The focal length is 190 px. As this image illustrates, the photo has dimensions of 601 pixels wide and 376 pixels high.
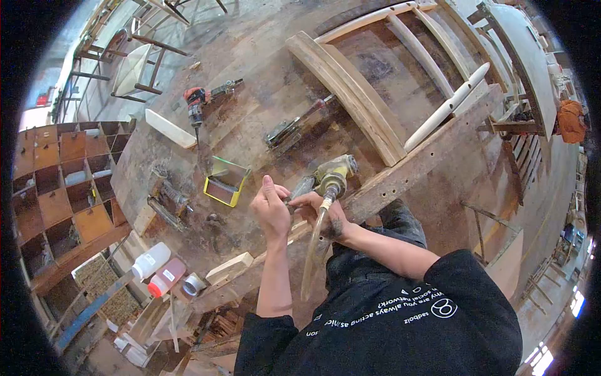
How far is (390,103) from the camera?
1.655ft

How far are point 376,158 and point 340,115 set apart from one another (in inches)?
6.71

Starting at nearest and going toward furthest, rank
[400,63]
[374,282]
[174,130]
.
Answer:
[374,282]
[400,63]
[174,130]

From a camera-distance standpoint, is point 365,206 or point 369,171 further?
point 369,171

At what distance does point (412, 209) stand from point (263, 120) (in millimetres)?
1393

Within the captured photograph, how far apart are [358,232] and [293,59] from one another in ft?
1.753

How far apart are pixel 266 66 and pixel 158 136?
48.8 centimetres

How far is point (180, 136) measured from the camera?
53.0 centimetres

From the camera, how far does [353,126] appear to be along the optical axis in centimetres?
52.9

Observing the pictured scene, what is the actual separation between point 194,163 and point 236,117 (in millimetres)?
220

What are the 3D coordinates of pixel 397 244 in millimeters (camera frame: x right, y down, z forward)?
(189, 98, 360)

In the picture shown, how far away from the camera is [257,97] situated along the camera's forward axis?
0.516m

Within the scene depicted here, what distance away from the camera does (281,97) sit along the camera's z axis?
0.516m

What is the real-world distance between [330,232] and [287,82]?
0.450 metres

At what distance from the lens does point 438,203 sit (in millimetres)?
1406

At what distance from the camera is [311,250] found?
10.87 inches

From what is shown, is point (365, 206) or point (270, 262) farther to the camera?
point (365, 206)

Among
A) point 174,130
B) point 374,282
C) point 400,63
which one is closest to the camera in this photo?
point 374,282

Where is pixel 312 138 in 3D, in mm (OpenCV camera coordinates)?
(19, -170, 541)

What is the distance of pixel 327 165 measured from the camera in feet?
1.672

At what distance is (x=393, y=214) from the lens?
673 millimetres

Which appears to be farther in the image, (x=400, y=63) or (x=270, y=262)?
(x=400, y=63)

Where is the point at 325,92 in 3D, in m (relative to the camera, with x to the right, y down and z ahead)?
(0.056, -0.313, 0.509)
